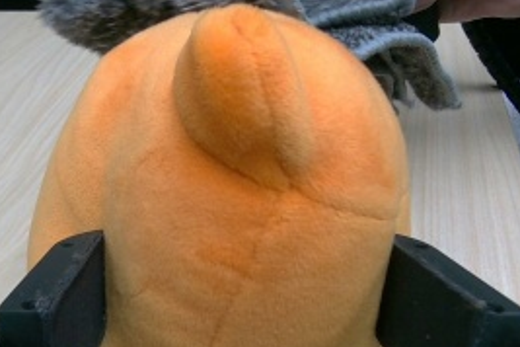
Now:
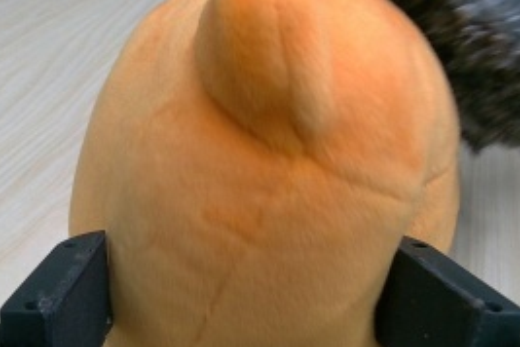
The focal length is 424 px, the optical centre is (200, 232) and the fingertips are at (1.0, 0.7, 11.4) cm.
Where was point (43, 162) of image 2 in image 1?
out of view
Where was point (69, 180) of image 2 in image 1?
[20, 231]
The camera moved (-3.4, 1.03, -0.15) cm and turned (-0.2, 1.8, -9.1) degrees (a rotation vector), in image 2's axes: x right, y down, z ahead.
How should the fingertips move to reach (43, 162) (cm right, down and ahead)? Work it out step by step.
Match in image 1: out of view, so can't triangulate
Depth by eye ≈ 24.6 cm
Right of the camera = (x - centre x) * depth / focal length = (43 - 200) * 24.6 / 424 = -9.1 cm
Down from the camera = (y - centre y) * depth / focal length = (162 - 232) * 24.6 / 424 = -4.1 cm
Offset = (right, down, depth) - fingertips = (-9.1, -4.1, 24.6) - (1.0, 0.7, 11.4) = (-10.1, -4.8, 13.2) cm
Would closing now pinch that exact spot? no
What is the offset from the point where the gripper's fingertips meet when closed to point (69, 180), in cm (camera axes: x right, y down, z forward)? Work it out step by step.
Match in image 1: (20, 231)
Lens distortion: small
Corrected for the turn = (20, 231) rotated by (0.2, -1.8, 9.1) degrees = (7, 200)
Disparity in x = 7 - 69 = -62 px
Pixels from centre = 7 - 200 = -193 px
Depth = (focal length * move right - pixels from centre * move ahead) / disparity = (424 * (-3.4) - (-193) * (-0.15)) / (-62) = (-1441.6 - 28.95) / (-62) = -1470.55 / (-62) = 23.7 cm
Right of the camera = (x - centre x) * depth / focal length = (69 - 200) * 23.7 / 424 = -7.3 cm
Down from the camera = (y - centre y) * depth / focal length = (180 - 232) * 23.7 / 424 = -2.9 cm
Offset = (right, down, depth) - fingertips = (-7.3, -2.9, 23.7) - (1.0, 0.7, 11.4) = (-8.3, -3.6, 12.3) cm
Would closing now pinch that exact spot? no
